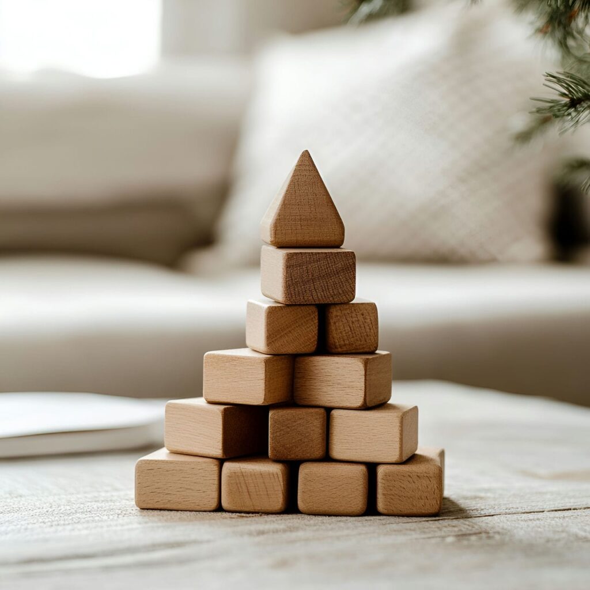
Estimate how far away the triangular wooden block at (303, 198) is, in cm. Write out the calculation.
Edge pixels: (305, 150), (304, 248)
True size ~ 5.1 cm
Apparent size = sqrt((305 - 304)**2 + (248 - 150)**2) = 98 px
Focal length ~ 1940 px
Depth = focal length * true size / apparent size = 1940 * 5.1 / 98 = 101.0 cm
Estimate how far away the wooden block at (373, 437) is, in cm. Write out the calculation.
Edge pixels: (328, 433), (418, 433)
True size ~ 4.5 cm
Apparent size = 418 - 328 = 90 px
Depth = focal length * true size / apparent size = 1940 * 4.5 / 90 = 97.0 cm
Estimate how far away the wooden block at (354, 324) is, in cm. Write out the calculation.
Edge pixels: (323, 326), (378, 326)
True size ~ 2.8 cm
Apparent size = 378 - 323 = 55 px
Depth = focal length * true size / apparent size = 1940 * 2.8 / 55 = 98.8 cm
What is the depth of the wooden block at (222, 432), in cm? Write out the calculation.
Edge pixels: (164, 422), (267, 436)
True size ~ 5.3 cm
Apparent size = sqrt((267 - 164)**2 + (436 - 422)**2) = 104 px
Depth = focal length * true size / apparent size = 1940 * 5.3 / 104 = 98.9 cm
